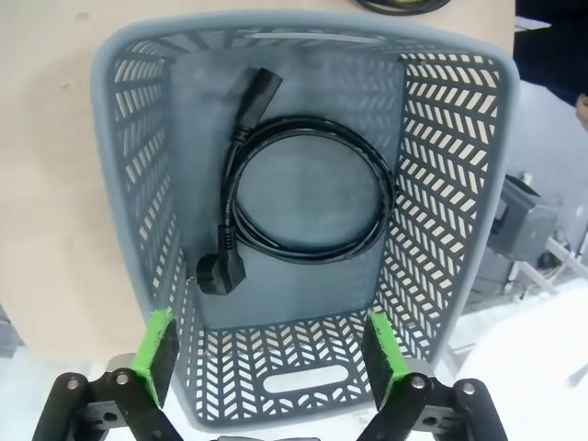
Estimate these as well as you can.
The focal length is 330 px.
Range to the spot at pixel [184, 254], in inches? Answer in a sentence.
The spot at pixel [184, 254] is at a depth of 11.6 in.
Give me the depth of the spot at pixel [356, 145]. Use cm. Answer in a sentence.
The depth of the spot at pixel [356, 145] is 26.9 cm.
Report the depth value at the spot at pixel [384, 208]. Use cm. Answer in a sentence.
The camera is separated from the spot at pixel [384, 208] by 30.5 cm.
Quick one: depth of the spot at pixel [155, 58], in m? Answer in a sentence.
The camera is separated from the spot at pixel [155, 58] by 0.180 m.
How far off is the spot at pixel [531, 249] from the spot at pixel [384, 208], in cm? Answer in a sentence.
Between the spot at pixel [384, 208] and the spot at pixel [531, 249], the distance is 124.8 cm.
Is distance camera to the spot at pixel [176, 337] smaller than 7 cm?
No
